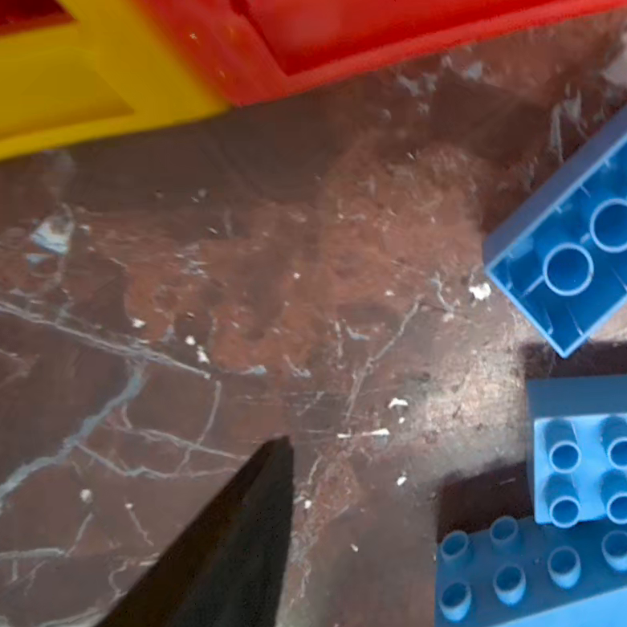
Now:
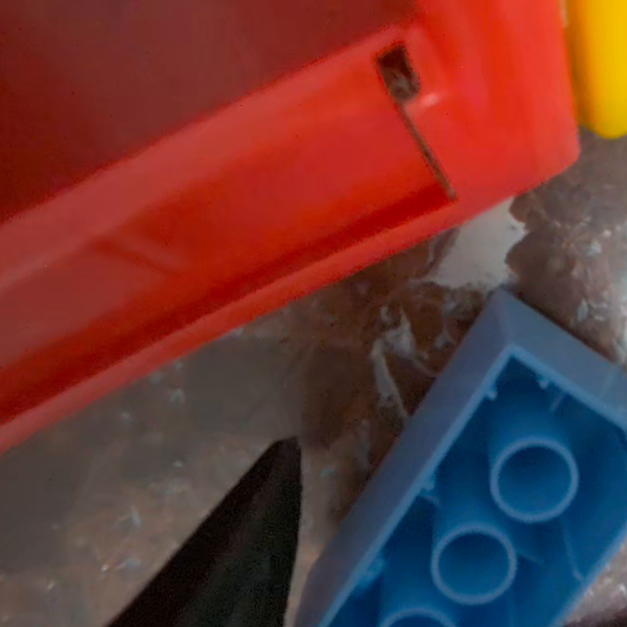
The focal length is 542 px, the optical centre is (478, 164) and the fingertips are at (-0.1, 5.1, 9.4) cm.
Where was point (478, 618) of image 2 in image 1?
[607, 262]
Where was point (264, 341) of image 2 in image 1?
[488, 87]
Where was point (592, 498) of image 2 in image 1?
out of view
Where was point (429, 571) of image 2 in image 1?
[587, 225]
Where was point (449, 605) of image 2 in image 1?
[593, 250]
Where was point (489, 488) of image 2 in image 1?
out of view
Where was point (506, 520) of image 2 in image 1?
out of view
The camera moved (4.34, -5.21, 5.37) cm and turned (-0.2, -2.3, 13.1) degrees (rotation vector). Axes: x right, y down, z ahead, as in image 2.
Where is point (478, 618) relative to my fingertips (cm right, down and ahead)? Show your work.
Match in image 1: (607, 262)
Lens distortion: small
With the camera's turn undone = (607, 262) rotated by (0.2, 2.3, -13.1) degrees = (649, 227)
Shift in y = 227 − 618 = -391 px
Pixels from centre = 227 − 164 = 63 px
Depth = (focal length × move down − pixels from centre × move ahead) / shift = (542 × (-5.21) − 63 × 5.37) / (-391) = (-2823.82 − 338.31) / (-391) = -3162.13 / (-391) = 8.1 cm
Right of the camera ≈ 0.0 cm
Down from the camera ≈ 6.3 cm
From the fingertips = (right, down, depth) − fingertips = (0.0, 6.3, 8.1) − (-0.1, 5.1, 9.4) = (0.1, 1.2, -1.3) cm
Would closing now pinch that exact spot? yes
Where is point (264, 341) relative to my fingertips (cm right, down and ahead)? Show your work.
Match in image 1: (488, 87)
Lens distortion: small
With the camera's turn undone = (488, 87) rotated by (0.2, 2.3, -13.1) degrees = (492, 82)
Shift in y = 82 − 341 = -259 px
Pixels from centre = 82 − 164 = -82 px
Depth = (focal length × move down − pixels from centre × move ahead) / shift = (542 × (-5.21) − (-82) × 5.37) / (-259) = (-2823.82 − (-440.34)) / (-259) = -2383.48 / (-259) = 9.2 cm
Right of the camera ≈ -3.6 cm
Down from the camera ≈ 2.8 cm
From the fingertips = (right, down, depth) − fingertips = (-3.6, 2.8, 9.2) − (-0.1, 5.1, 9.4) = (-3.5, -2.3, -0.2) cm
Would closing now pinch that exact spot? no
